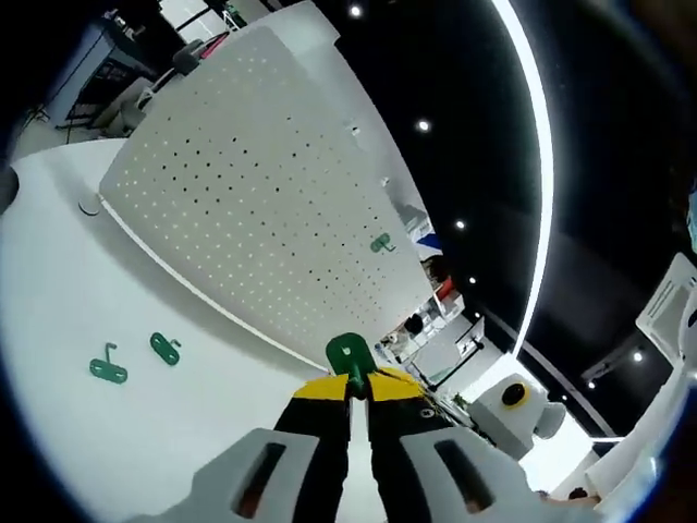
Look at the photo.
1. Distance from camera: which is greater, the spot at (x=297, y=88) or the spot at (x=433, y=381)?
spot at (x=433, y=381)
2. How far away does the spot at (x=291, y=341) sit from the point where this was shot (inches)? A rough figure will do. Number only.
19
3. Camera distance of the spot at (x=291, y=140) (inches)? A rough figure will do. Number only.
11
4. Could you check if the spot at (x=283, y=132) is closer to the camera than 30 inches? (yes/no)
yes
5. What's the camera depth reading for the spot at (x=518, y=389) (inches)? A rough figure will do. Number only.
5
6. Say the depth of the spot at (x=228, y=379). Measure in inches. A rough figure will do. Number only.
11
7. So how far is the spot at (x=433, y=381) from the spot at (x=228, y=379) (inches)? A rough figure will do. Number only.
84
